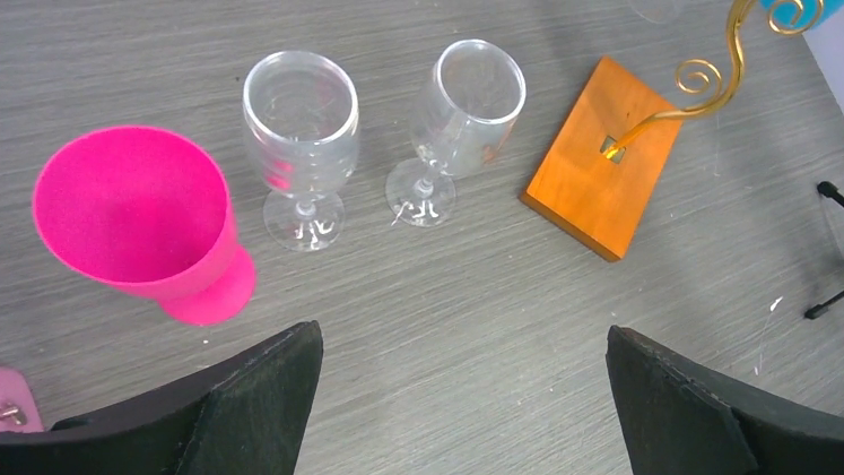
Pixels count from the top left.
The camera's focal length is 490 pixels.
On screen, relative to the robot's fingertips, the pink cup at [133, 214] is higher.
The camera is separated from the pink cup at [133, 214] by 291 millimetres.
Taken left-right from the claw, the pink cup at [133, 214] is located 199 millimetres to the left.
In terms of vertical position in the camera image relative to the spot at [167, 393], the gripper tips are further up.
